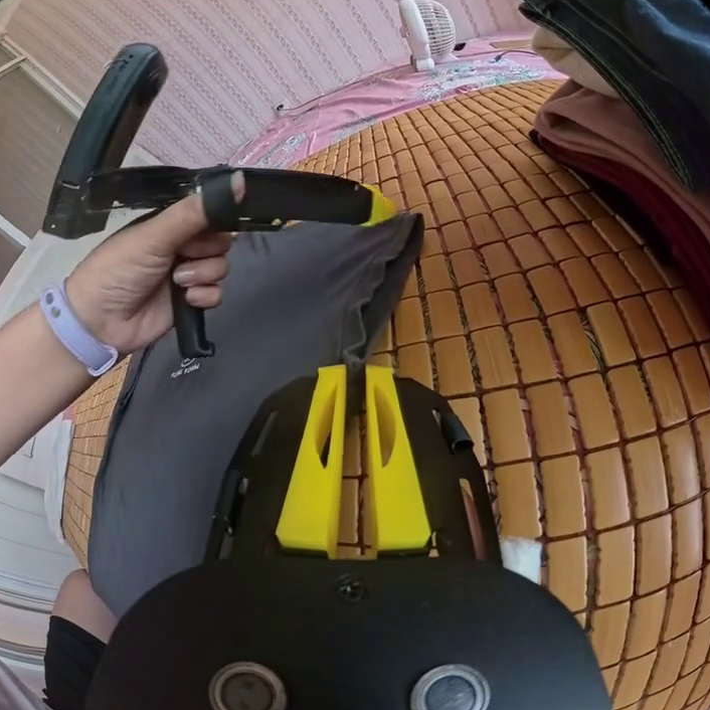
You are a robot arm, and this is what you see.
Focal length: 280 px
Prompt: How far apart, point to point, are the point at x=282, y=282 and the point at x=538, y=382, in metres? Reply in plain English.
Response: The vector from the point at x=282, y=282 to the point at x=538, y=382 has a length of 0.241 meters.

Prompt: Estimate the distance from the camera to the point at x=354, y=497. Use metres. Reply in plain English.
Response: Looking through the camera, the point at x=354, y=497 is about 0.143 meters away.

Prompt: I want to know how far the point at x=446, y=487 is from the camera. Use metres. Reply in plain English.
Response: Seen from the camera, the point at x=446, y=487 lies at a depth of 0.068 meters.

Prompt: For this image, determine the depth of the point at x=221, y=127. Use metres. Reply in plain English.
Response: The range from the camera to the point at x=221, y=127 is 1.170 meters.

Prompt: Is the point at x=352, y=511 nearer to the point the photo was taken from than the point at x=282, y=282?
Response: Yes.

